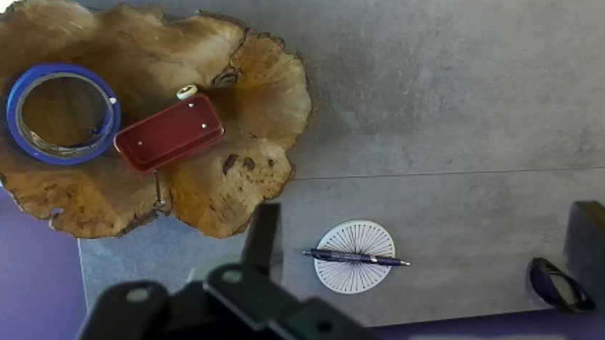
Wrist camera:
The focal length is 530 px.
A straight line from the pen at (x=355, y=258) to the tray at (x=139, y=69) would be 0.336 meters long.
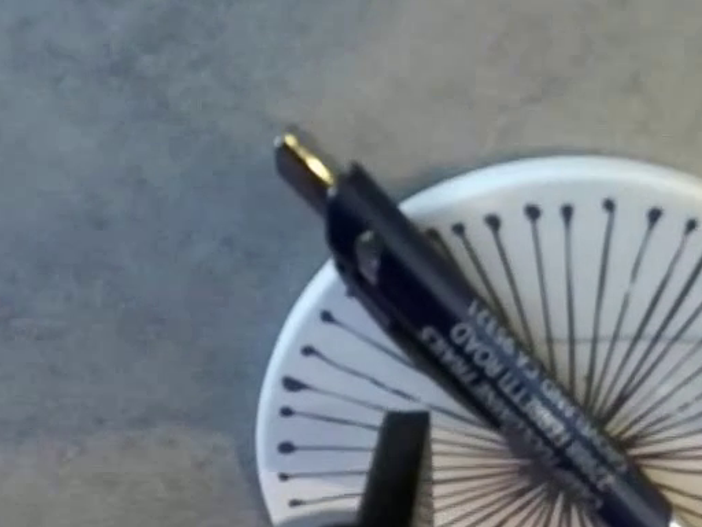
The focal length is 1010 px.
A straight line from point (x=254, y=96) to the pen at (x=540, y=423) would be 0.067 meters long.
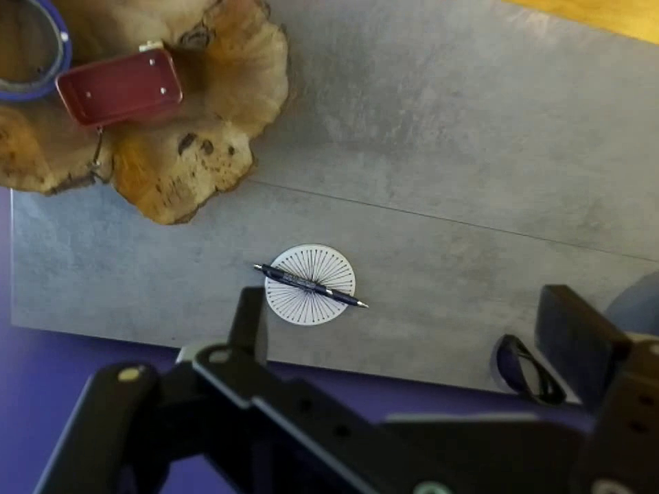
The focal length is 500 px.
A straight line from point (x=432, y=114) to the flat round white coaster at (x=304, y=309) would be 0.258 meters long.
